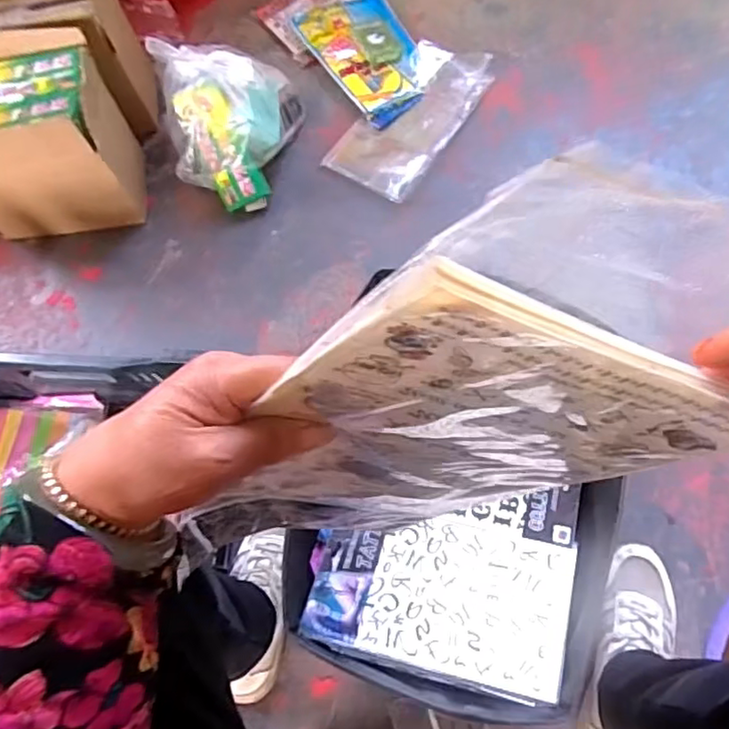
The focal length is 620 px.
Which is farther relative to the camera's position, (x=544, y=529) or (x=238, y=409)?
(x=544, y=529)

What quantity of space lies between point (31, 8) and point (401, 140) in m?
0.585

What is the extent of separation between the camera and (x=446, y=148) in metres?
1.004

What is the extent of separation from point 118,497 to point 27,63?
2.806 feet

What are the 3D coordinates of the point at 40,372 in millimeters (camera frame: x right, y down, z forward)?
(-401, 11, 819)

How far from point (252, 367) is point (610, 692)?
0.555 meters

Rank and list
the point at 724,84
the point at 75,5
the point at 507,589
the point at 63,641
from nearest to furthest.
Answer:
the point at 63,641, the point at 507,589, the point at 75,5, the point at 724,84

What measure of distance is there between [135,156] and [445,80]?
519mm

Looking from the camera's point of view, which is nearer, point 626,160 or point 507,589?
point 507,589

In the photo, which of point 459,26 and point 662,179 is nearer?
point 662,179

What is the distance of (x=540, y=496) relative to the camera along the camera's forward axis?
0.713 meters

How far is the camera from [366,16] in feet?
3.640

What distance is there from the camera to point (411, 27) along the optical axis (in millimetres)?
1121

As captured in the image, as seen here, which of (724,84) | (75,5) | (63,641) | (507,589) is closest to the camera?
(63,641)

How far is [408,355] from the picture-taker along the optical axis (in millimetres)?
212

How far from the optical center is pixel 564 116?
1003mm

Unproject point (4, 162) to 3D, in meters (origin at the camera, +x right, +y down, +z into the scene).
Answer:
(-0.482, -0.273, 0.897)

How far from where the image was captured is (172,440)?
263mm

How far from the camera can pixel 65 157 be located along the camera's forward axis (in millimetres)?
872

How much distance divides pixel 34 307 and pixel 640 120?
1012 millimetres

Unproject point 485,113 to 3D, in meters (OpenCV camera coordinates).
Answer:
(0.202, -0.408, 1.004)

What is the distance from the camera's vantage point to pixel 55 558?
26.6 centimetres
